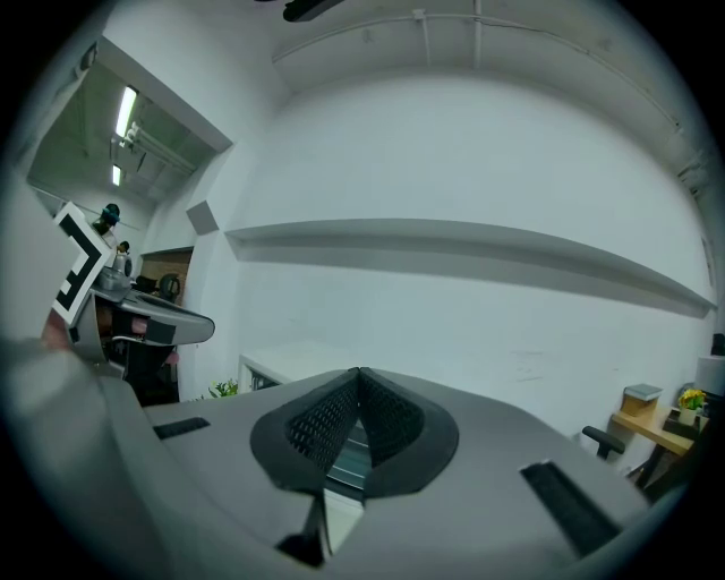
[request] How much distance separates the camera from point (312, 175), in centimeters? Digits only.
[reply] 73.5
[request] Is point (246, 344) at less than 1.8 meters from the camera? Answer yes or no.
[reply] yes
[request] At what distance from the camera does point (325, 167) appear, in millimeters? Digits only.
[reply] 717
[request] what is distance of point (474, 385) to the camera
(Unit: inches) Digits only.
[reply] 21.0
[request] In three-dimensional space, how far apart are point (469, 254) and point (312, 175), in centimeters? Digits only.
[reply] 80.7
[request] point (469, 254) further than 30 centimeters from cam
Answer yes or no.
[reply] yes
